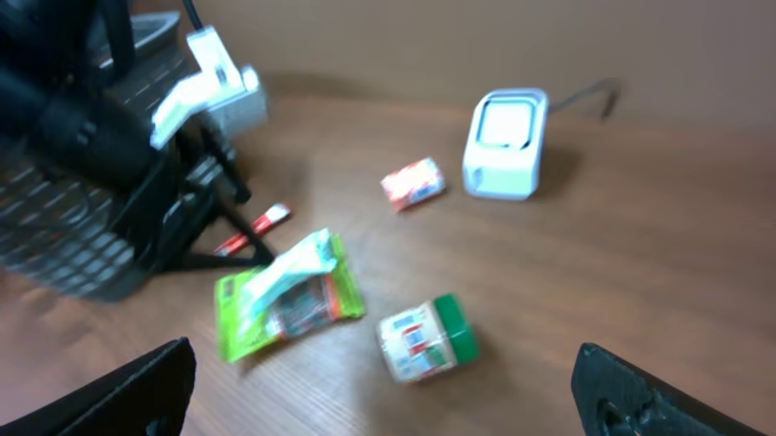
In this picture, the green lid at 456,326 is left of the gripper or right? right
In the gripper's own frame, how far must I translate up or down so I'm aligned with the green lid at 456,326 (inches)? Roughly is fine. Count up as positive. -7
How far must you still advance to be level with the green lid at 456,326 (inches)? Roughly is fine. 8
